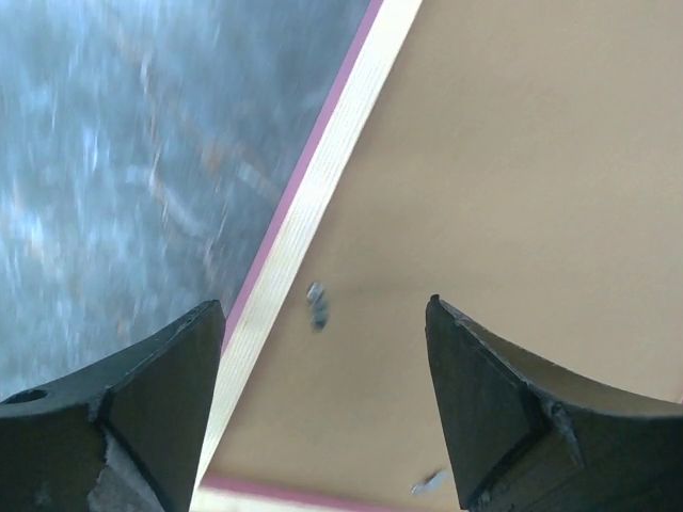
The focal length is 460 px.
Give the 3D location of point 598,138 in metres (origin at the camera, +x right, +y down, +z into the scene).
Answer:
(0.136, -0.063, 0.248)

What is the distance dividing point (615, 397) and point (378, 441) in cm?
21.1

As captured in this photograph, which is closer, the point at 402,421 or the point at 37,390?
the point at 37,390

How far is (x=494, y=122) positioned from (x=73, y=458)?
0.722 ft

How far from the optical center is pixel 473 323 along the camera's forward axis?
120 millimetres

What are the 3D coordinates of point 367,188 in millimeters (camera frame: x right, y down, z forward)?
(12, -32, 220)

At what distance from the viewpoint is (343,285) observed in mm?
231

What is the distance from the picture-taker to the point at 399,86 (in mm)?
206

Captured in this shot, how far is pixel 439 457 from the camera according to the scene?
0.929ft

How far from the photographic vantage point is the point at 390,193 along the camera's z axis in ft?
0.734

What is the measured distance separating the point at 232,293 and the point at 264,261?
2.7 cm

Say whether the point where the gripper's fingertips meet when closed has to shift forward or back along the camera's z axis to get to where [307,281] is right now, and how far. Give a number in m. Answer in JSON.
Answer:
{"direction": "forward", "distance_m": 0.075}

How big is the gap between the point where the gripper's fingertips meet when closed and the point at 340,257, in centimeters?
7.9

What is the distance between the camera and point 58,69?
0.170 m

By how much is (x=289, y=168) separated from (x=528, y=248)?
14.0 centimetres

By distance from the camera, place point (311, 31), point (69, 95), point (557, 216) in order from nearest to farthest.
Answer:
point (69, 95) → point (311, 31) → point (557, 216)

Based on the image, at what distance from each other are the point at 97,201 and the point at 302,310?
10.4cm

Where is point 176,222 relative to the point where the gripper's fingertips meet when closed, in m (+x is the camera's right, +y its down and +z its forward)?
(-0.066, -0.032, 0.049)

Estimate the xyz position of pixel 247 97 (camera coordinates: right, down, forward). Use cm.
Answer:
(-4.0, -6.7, 19.4)

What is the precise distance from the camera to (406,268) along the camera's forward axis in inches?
9.42

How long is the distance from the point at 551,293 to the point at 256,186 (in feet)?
0.593

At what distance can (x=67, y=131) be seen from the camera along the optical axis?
0.176 m

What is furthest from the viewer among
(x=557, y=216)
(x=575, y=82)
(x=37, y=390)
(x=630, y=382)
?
(x=630, y=382)

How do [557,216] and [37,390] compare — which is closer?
[37,390]

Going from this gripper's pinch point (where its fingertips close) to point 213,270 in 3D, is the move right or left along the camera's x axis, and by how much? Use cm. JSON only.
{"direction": "left", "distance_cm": 5.2}

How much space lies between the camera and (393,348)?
0.822 ft
